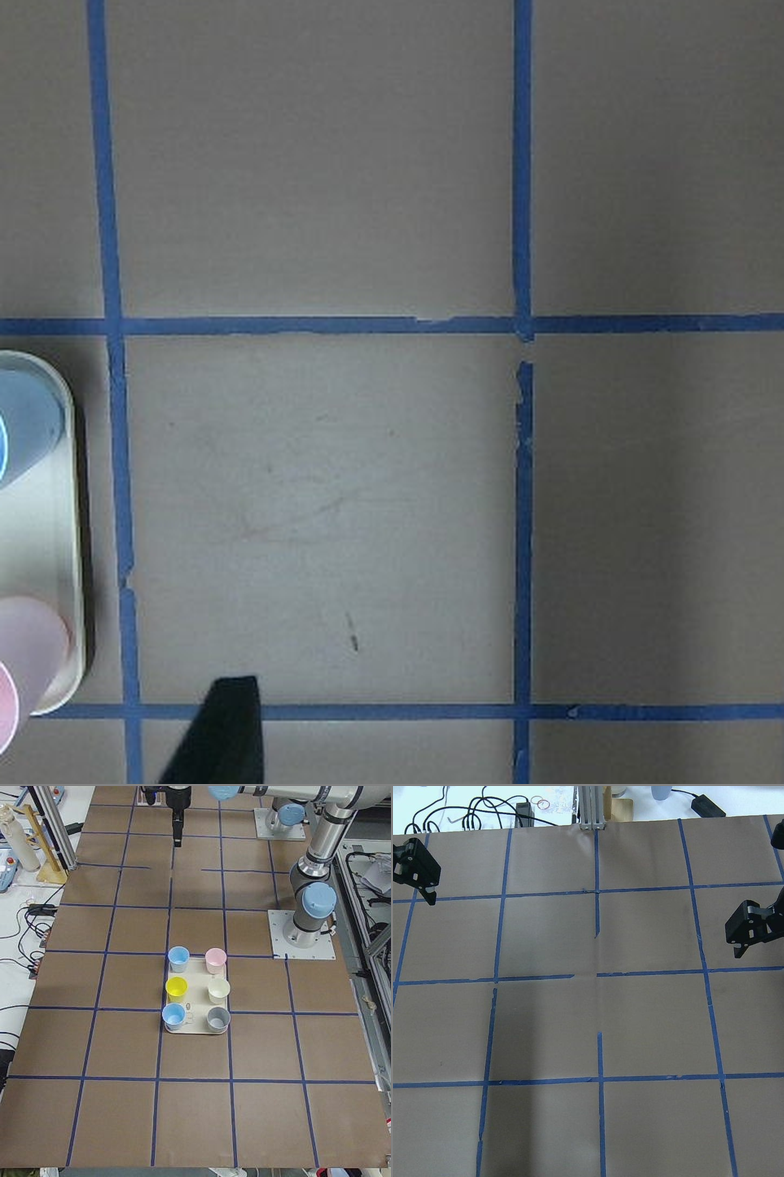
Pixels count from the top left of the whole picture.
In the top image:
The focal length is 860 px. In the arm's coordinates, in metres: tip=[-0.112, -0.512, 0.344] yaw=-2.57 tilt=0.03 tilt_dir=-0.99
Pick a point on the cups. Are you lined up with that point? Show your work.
Cups: pixel (23, 647)
Where the gripper would land: (478, 432)
Gap right in the image ≈ -0.252 m
Gap up in the image ≈ -0.108 m
Image right, in the arm's axes = (cos(yaw), sin(yaw)) = (cos(-2.57), sin(-2.57)) = (-0.841, -0.541)
Image up, in the arm's axes = (-sin(yaw), cos(yaw)) = (0.541, -0.841)
Move = gap right × image right + gap up × image up = -0.252 × (-0.841, -0.541) + (-0.108) × (0.541, -0.841) = (0.154, 0.227) m
New position = tip + move = (-0.112, -0.512) + (0.154, 0.227) = (0.042, -0.285) m
Length of the move = √(0.154² + 0.227²) = 0.274 m
Lined up (within 0.02 m)? 0.274 ≥ 0.02, so no
